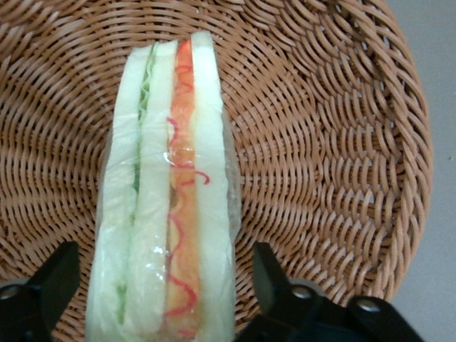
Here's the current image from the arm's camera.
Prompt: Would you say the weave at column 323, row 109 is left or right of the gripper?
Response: right

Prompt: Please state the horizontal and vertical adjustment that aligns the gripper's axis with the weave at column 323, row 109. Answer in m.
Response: 0.094 meters right and 0.068 meters up

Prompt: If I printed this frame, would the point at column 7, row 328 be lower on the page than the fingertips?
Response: yes

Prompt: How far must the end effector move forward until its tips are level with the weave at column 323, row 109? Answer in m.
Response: 0.047 meters

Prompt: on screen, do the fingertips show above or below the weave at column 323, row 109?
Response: below

